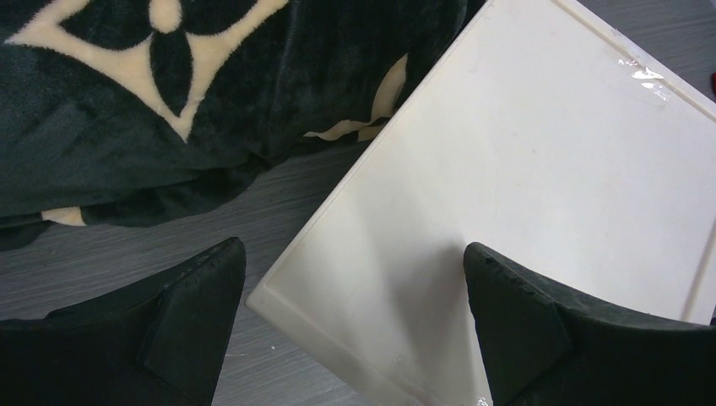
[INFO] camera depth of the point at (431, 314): 14 centimetres
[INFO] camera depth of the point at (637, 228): 17 centimetres
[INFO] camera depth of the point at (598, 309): 8 centimetres
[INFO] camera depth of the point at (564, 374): 8 centimetres
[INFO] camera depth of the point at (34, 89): 21 centimetres
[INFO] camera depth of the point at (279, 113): 29 centimetres
